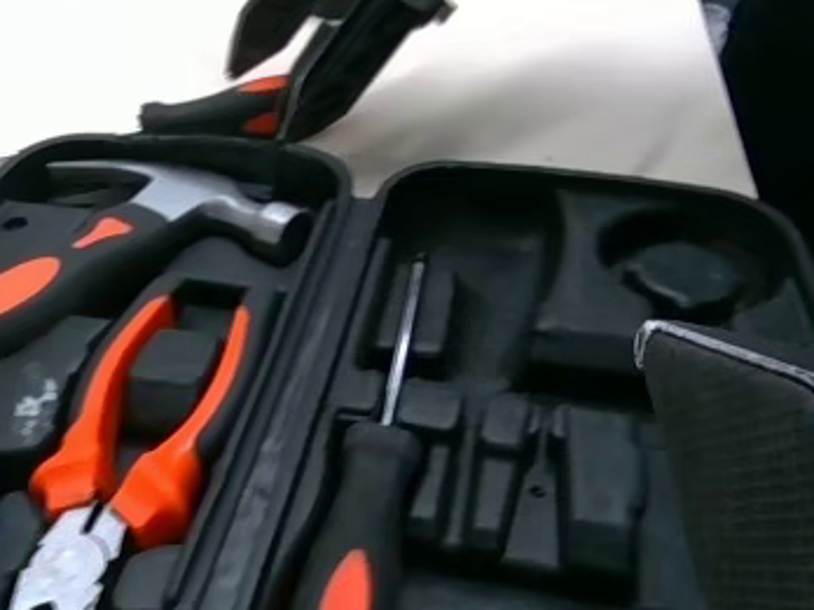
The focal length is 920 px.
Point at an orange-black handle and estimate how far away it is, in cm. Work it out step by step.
Location: (242, 111)
Opposite edges: (143, 106), (281, 106)
Size in the image = 281 - 143 = 138 px
Physical size ≈ 6.3 cm
Depth = focal length * physical size / size in the image = 920 * 6.3 / 138 = 42.0 cm
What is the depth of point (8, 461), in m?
0.265
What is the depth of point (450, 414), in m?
0.263
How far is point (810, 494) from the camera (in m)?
0.071
